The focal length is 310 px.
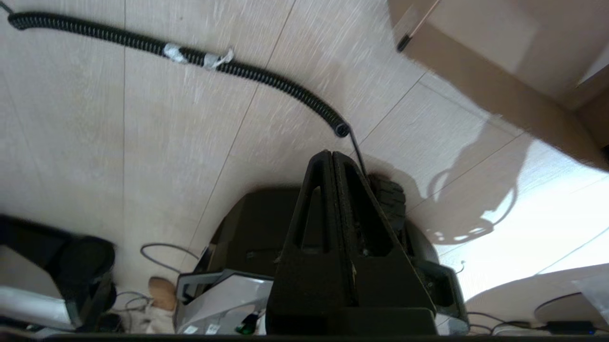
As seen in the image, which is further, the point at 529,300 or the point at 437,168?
the point at 529,300

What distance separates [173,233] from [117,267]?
473mm

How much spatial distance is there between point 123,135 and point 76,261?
585mm

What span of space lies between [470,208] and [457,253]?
178mm

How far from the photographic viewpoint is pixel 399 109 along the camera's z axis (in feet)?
1.595

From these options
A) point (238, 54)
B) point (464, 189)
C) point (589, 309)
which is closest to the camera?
point (238, 54)

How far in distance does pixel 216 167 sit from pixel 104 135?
0.755ft

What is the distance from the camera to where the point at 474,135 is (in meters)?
0.495

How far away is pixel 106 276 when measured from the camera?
107.0cm

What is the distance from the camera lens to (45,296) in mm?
876

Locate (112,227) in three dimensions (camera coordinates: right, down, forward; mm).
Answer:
(-577, 160, 923)

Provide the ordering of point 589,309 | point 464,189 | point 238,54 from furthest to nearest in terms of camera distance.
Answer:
point 589,309, point 464,189, point 238,54

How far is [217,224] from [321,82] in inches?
19.96

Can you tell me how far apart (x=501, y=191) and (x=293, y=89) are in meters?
0.428

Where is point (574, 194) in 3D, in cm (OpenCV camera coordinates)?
(48.5, 3.6, 54.5)

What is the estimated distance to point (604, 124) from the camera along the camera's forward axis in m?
0.371

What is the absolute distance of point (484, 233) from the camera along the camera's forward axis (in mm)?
664

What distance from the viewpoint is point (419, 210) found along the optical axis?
2.109ft

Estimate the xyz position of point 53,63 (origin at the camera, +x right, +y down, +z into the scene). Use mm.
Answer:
(-408, -180, 499)

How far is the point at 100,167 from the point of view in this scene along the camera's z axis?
2.319ft

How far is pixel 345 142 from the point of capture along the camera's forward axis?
542 mm

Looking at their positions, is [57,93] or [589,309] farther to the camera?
[589,309]

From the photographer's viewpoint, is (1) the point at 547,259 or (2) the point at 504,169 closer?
(2) the point at 504,169
